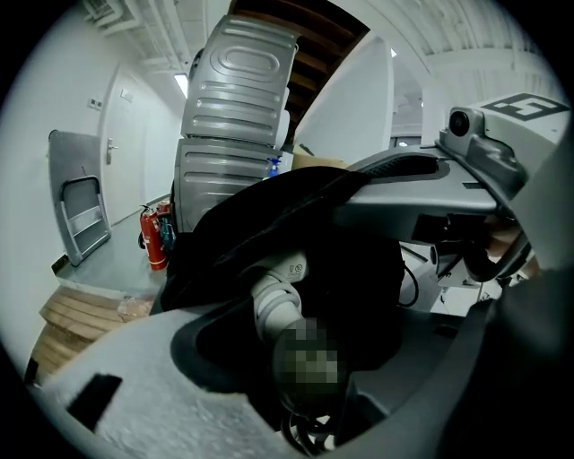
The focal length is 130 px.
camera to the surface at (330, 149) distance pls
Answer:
Approximately 135.4 cm.
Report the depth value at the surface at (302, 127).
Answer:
Approximately 190.7 cm.
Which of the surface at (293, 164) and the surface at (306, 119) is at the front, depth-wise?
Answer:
The surface at (293, 164) is the nearer one.
